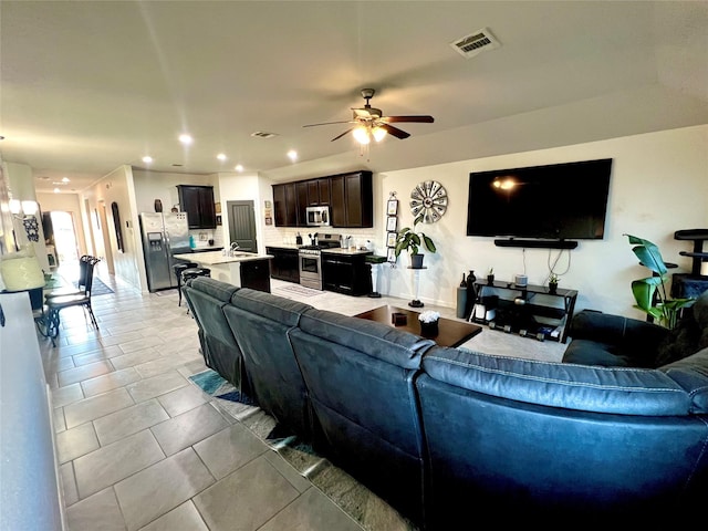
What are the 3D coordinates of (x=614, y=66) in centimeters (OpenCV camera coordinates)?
(204, -156, 247)

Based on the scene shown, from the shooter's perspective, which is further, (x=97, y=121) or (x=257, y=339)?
(x=97, y=121)

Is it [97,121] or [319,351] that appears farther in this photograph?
[97,121]

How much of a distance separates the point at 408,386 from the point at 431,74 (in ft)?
8.10

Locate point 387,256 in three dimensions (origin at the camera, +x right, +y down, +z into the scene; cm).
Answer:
(64, -18, 597)

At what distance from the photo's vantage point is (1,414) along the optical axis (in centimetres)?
78

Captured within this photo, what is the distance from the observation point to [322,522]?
1555 millimetres

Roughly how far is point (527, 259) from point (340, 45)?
3.68 meters

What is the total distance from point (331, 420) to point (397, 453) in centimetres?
44

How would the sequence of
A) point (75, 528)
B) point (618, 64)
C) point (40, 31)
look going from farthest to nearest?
point (618, 64) > point (40, 31) > point (75, 528)

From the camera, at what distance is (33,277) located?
2.19m

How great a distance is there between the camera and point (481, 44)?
2.13 m

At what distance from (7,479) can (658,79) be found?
14.3 ft

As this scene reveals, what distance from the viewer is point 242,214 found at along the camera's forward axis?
7.77 meters

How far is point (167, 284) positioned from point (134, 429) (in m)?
5.24

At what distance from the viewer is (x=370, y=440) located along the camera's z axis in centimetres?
156

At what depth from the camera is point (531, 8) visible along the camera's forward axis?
177cm

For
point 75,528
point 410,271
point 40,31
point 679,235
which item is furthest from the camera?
point 410,271

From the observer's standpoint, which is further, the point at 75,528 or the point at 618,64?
the point at 618,64

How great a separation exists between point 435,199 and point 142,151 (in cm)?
474

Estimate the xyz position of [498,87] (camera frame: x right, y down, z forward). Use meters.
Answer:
(1.30, -1.60, 2.84)

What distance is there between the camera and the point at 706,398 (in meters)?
0.91

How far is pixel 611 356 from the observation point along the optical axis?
7.43 ft
